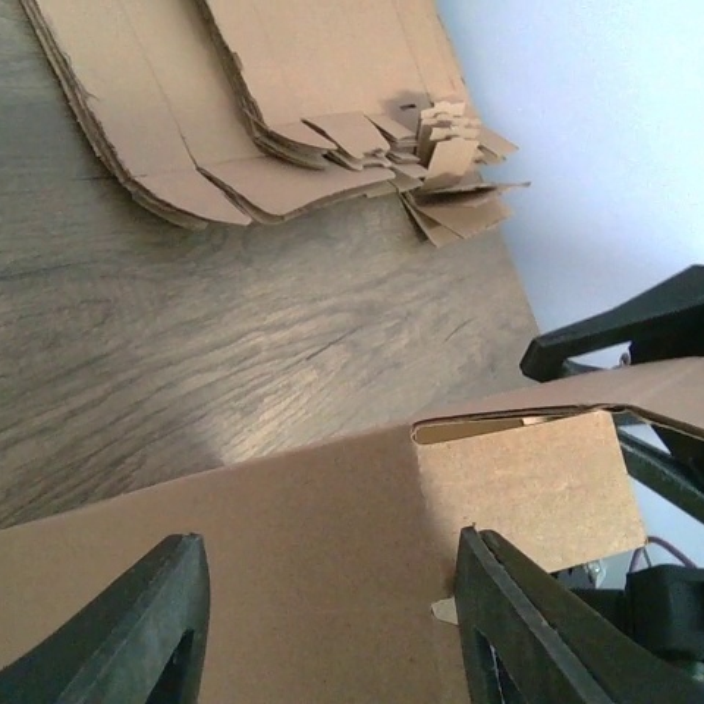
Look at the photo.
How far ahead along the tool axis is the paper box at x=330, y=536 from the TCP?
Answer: 25 millimetres.
